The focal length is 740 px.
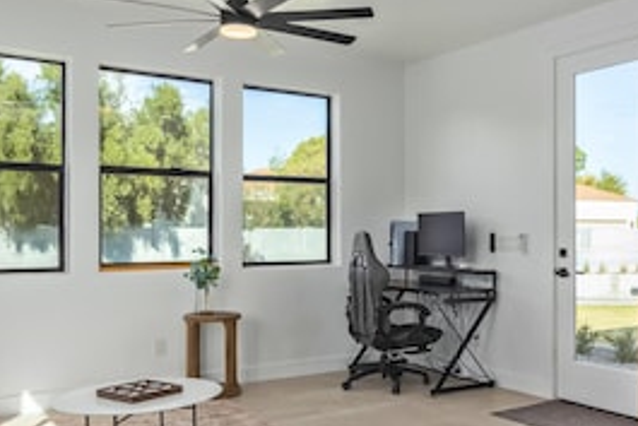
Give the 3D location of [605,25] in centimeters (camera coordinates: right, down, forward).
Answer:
(190, -124, 471)

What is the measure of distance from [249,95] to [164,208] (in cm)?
113

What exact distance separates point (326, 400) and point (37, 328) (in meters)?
1.98

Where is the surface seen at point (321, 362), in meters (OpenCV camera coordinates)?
(0.05, 1.25, 6.24)

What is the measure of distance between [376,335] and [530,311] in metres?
1.15

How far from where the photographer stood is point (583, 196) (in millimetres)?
4882

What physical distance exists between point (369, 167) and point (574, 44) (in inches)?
85.8

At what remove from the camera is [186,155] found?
5.82 m

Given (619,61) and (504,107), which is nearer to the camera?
(619,61)

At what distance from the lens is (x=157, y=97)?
5.75 meters

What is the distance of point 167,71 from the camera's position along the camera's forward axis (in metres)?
5.72

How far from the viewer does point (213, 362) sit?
576 centimetres

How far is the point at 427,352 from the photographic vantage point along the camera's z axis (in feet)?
20.3

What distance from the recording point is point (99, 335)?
5.43 m

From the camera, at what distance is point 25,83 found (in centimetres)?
533

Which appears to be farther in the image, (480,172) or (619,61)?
(480,172)

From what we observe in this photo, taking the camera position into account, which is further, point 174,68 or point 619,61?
point 174,68

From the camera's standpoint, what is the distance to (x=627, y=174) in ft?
14.9

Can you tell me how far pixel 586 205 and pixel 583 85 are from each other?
83 centimetres

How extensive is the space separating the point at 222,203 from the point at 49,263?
1282mm

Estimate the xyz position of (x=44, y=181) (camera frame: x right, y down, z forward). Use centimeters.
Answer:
(-182, -21, 535)
